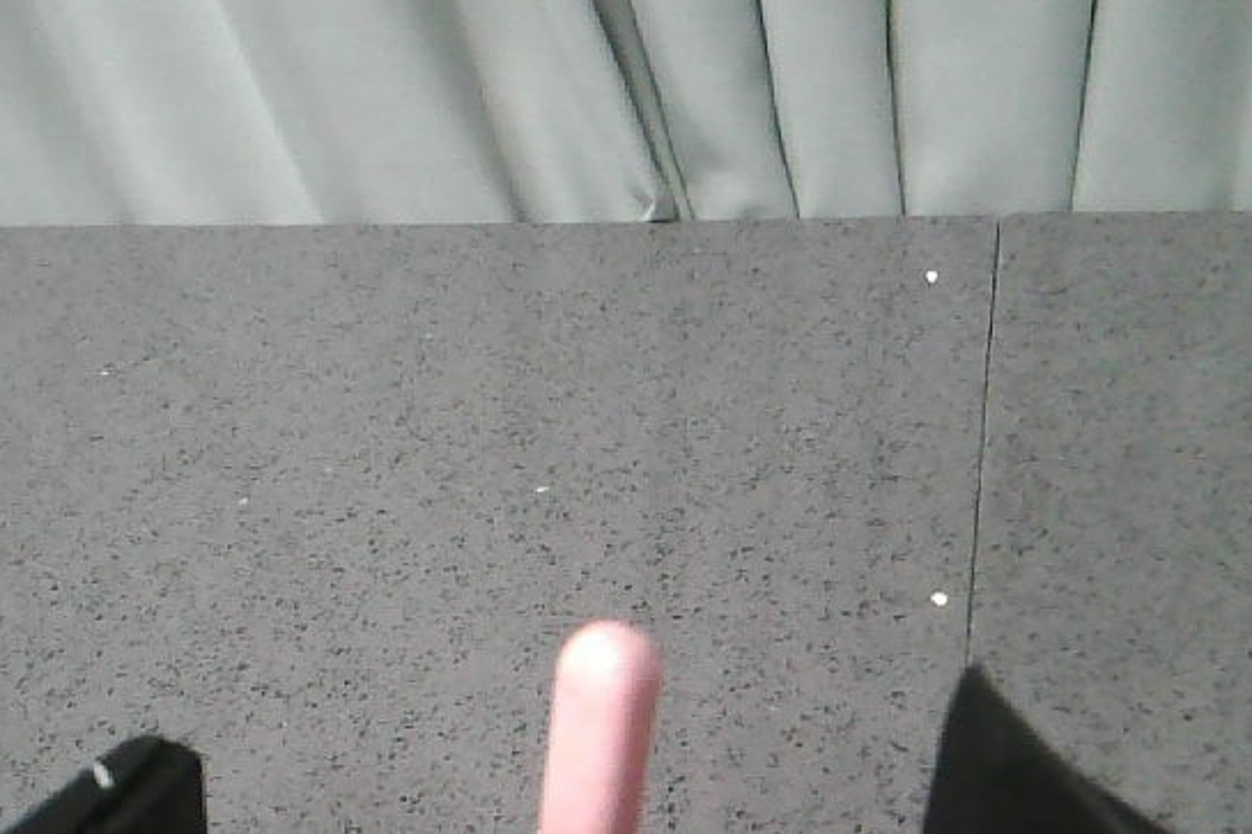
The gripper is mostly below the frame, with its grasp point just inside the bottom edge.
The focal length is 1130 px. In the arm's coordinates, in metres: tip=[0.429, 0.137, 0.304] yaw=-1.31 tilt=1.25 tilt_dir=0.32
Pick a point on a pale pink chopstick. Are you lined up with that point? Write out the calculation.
Pale pink chopstick: at (607, 674)
Where the gripper would land if lowered straight down: (566, 810)
Error right in the picture ≈ 0.008 m
Error up in the picture ≈ -0.003 m
Picture right, in the arm's axes = (cos(yaw), sin(yaw)) = (cos(-1.31), sin(-1.31)) = (0.258, -0.966)
Picture up, in the arm's axes = (-sin(yaw), cos(yaw)) = (0.966, 0.258)
Move = error right × picture right + error up × picture up = 0.008 × (0.258, -0.966) + (-0.003) × (0.966, 0.258) = (-0.001, -0.009) m
Target = tip + move = (0.429, 0.137) + (-0.001, -0.009) = (0.428, 0.128) m
Distance to move = √((-0.001)² + (-0.009)²) = 0.009 m
Lined up (within 0.02 m)? 0.009 < 0.02, so yes
